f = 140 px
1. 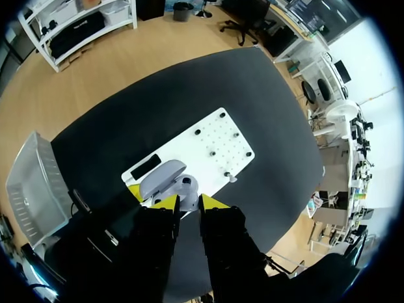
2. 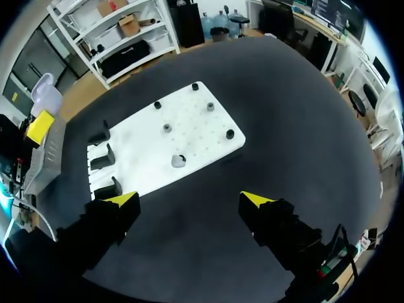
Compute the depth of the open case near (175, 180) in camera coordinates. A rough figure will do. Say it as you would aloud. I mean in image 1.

Eleven centimetres

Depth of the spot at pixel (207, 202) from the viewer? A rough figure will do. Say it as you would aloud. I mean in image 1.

Ten centimetres

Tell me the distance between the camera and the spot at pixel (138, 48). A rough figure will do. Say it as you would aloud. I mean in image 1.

One hundred four centimetres

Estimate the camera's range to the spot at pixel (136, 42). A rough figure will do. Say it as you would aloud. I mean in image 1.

One hundred four centimetres

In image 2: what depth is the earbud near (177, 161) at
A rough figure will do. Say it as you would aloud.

Seventeen centimetres

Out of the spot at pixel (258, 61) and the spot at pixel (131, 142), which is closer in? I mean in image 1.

The spot at pixel (131, 142)

